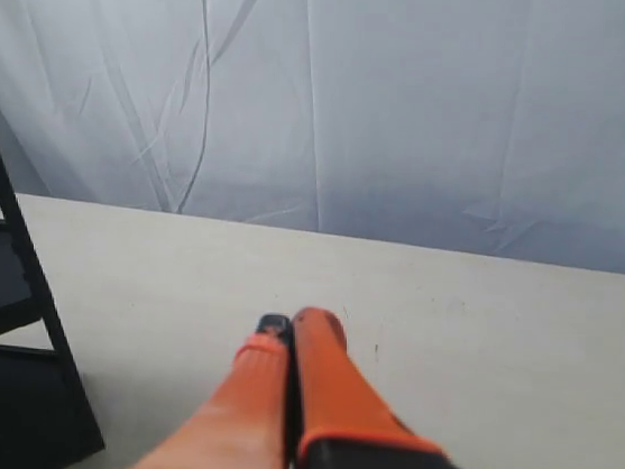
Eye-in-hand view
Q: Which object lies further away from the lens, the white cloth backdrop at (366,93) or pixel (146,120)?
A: Pixel (146,120) lies farther out.
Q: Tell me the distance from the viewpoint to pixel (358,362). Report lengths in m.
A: Depth: 0.561 m.
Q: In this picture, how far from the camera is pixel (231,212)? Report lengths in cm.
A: 87.3 cm from the camera.
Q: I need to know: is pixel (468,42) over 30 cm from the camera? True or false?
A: True
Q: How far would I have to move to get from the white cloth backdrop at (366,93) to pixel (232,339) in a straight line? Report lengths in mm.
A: Straight line: 341 mm.
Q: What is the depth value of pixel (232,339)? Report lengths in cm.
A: Estimated at 58.8 cm.
